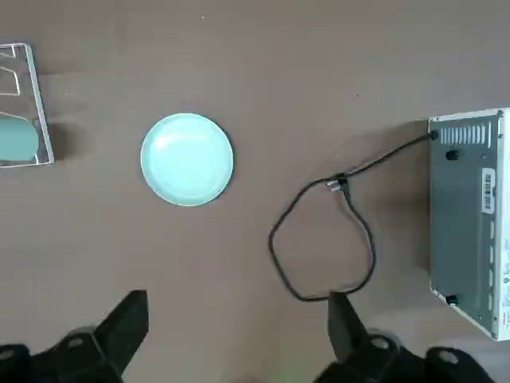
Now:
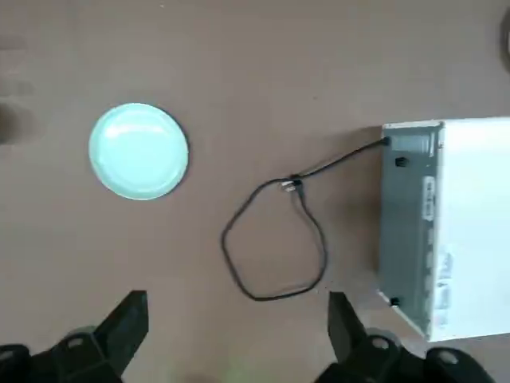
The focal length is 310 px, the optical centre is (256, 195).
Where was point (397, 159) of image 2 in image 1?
[448, 153]
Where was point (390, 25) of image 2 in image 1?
[432, 16]
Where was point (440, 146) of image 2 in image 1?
[499, 136]
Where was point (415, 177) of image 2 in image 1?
[470, 170]
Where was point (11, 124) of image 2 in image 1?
[70, 140]
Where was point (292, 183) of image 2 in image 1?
[336, 182]
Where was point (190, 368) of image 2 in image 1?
[241, 370]
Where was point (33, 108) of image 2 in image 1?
[88, 125]
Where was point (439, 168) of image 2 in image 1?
[499, 159]
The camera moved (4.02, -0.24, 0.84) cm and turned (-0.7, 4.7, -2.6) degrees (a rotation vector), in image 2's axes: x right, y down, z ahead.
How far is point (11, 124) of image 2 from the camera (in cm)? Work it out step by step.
In image 1: (70, 140)
Lens distortion: small
Without the rotation = (70, 140) rotated by (0.7, -4.7, 2.6) degrees = (36, 123)
Shift in x = 36 − 11 = 25 px
Pixels from centre = 36 − 256 = -220 px
Depth = (focal length × move right − pixels from centre × move ahead) ÷ shift = (310 × 4.02 − (-220) × 0.84) ÷ 25 = (1246.2 − (-184.8)) ÷ 25 = 1431 ÷ 25 = 57.2 cm
